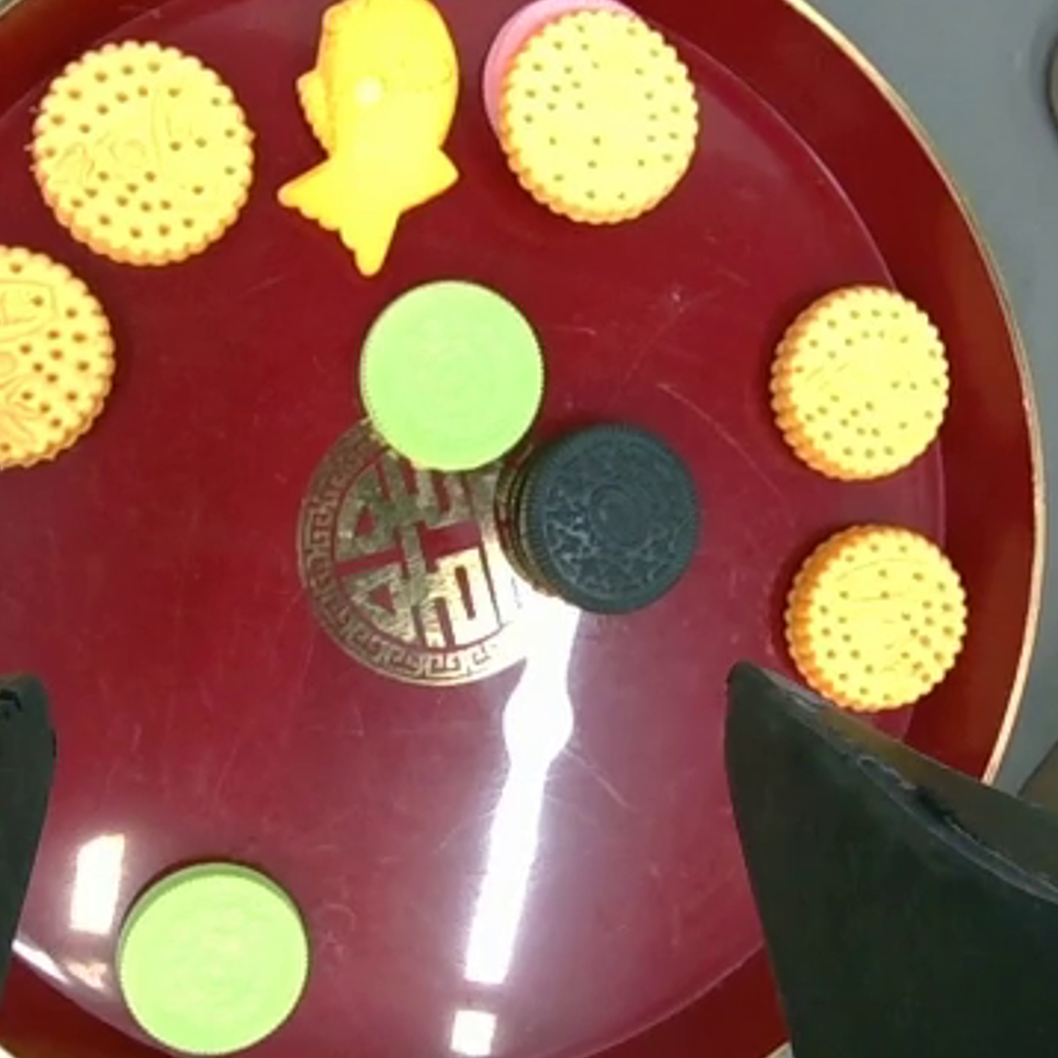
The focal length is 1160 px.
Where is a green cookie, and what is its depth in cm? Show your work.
Position in the image: (214, 956)
Opposite edges: (116, 960), (308, 960)
Apparent size = 308 - 116 = 192 px
Actual size ≈ 4.5 cm
Distance from the camera = focal length × actual size / apparent size = 1160 × 4.5 / 192 = 27.2 cm
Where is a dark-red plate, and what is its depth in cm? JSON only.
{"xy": [155, 725], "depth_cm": 27.2}
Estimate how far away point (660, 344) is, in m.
0.289
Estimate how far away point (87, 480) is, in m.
0.265
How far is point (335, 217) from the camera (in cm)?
26.3
